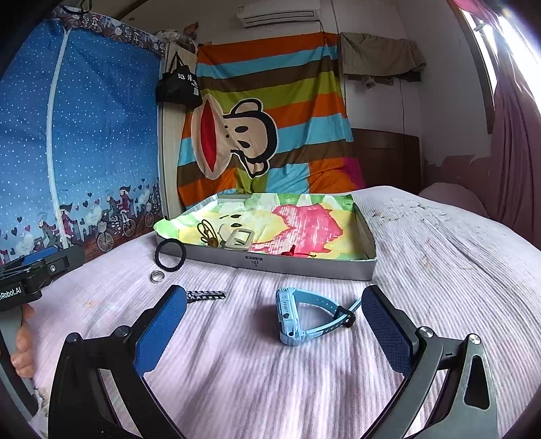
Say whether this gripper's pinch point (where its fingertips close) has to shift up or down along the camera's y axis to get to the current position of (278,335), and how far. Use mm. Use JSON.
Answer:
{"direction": "down", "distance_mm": 71}

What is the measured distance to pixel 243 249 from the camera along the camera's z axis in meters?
0.287

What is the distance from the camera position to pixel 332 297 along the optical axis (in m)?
0.224

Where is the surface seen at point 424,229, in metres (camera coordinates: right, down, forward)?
(0.285, 0.004, 0.313)

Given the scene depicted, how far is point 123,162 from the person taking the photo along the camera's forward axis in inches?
32.54

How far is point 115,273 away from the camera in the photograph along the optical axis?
23.1 cm

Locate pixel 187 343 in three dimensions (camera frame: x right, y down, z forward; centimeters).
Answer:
(-8.2, 11.3, 16.7)

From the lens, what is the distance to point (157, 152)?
1.114 meters

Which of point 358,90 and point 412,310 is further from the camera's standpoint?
point 358,90

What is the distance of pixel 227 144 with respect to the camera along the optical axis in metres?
1.387

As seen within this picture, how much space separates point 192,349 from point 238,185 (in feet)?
4.165

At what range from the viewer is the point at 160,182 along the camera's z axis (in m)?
1.240

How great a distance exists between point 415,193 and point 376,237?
5.075 ft

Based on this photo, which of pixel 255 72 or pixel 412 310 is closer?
pixel 412 310

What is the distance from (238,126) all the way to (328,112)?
2.308 ft

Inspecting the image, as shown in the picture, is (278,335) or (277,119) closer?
(278,335)

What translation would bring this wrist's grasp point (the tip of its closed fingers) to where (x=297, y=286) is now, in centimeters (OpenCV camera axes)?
(3.0, 3.6, 11.7)

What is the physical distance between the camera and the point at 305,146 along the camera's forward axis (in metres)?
1.400

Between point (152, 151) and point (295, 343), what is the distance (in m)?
1.281

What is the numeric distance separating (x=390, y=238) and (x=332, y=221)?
0.132 metres

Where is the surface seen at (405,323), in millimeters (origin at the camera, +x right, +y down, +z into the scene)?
(55, 39, 65)

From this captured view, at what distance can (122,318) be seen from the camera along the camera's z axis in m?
0.172

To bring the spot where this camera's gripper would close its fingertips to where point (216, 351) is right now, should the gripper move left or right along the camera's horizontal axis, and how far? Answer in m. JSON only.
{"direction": "left", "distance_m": 0.053}

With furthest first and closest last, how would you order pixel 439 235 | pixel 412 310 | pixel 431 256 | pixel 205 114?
pixel 205 114 > pixel 439 235 > pixel 431 256 > pixel 412 310

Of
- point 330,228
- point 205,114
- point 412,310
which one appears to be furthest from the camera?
point 205,114

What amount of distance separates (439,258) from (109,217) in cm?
115.5

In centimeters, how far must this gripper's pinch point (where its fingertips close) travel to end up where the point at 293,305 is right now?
6.5
